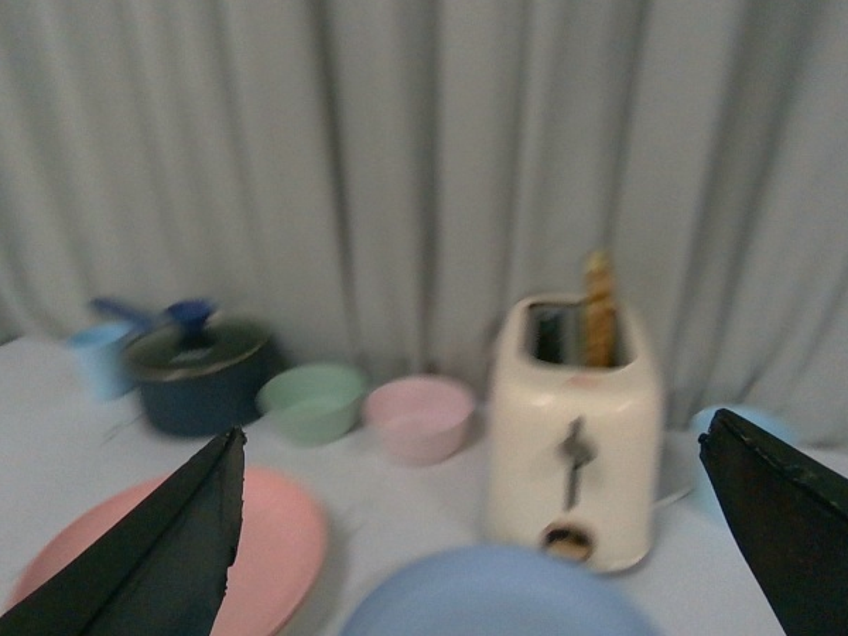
<question>Looking at this frame, should the TCP go left to align with the blue plate @ (x=485, y=590)? (Y/N)</question>
<answer>N.</answer>
<question>Find how much the blue plate @ (x=485, y=590) is above or below the end effector axis, per the wrist camera. [mm] Just the number. Count down as positive.</question>
<answer>335</answer>
<question>wrist view, fingers at the pink plate @ (x=279, y=564), up or down?</question>
<answer>down</answer>
